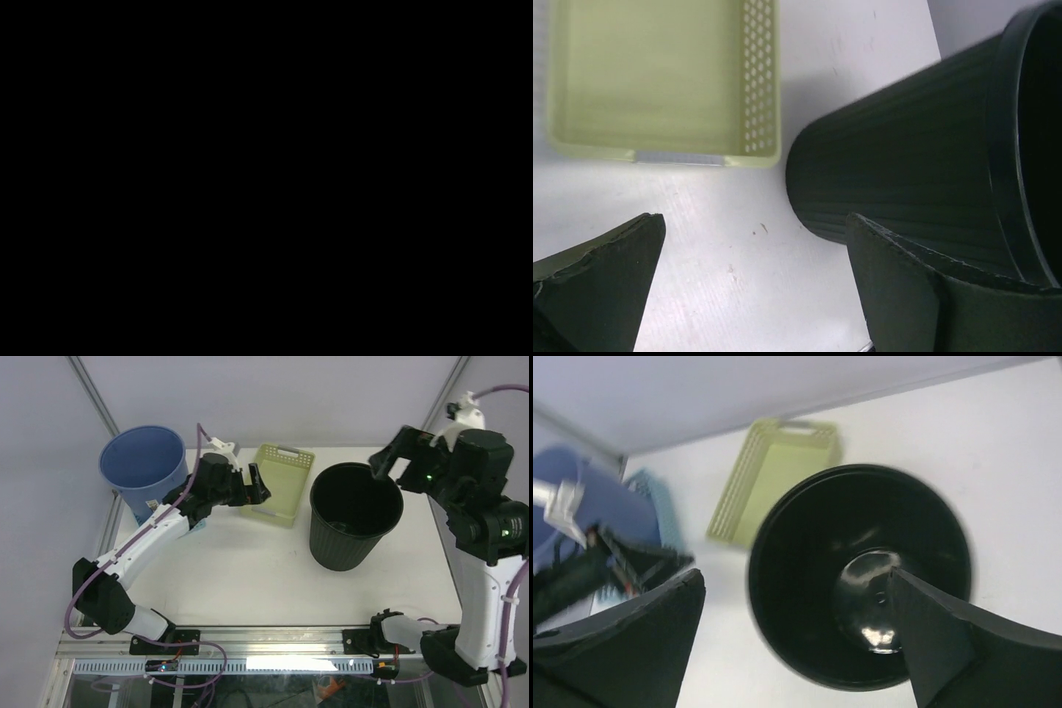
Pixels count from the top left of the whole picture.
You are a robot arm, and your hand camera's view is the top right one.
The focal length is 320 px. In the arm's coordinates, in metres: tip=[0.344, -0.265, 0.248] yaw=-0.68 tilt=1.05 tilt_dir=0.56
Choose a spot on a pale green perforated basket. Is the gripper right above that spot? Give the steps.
Pale green perforated basket: at (661, 81)
Where the gripper would land: (646, 218)
Error right in the image ≈ 0.010 m
Error up in the image ≈ 0.153 m
Image right, in the arm's axes = (cos(yaw), sin(yaw)) = (cos(-0.68), sin(-0.68)) = (0.778, -0.629)
Image up, in the arm's axes = (-sin(yaw), cos(yaw)) = (0.629, 0.778)
Move = error right · image right + error up · image up = 0.010 · (0.778, -0.629) + 0.153 · (0.629, 0.778) = (0.104, 0.113) m
Target = tip + move = (0.344, -0.265) + (0.104, 0.113) = (0.448, -0.152) m
Distance to move = √(0.104² + 0.113²) = 0.154 m
Lined up (within 0.02 m)? 0.154 ≥ 0.02, so no
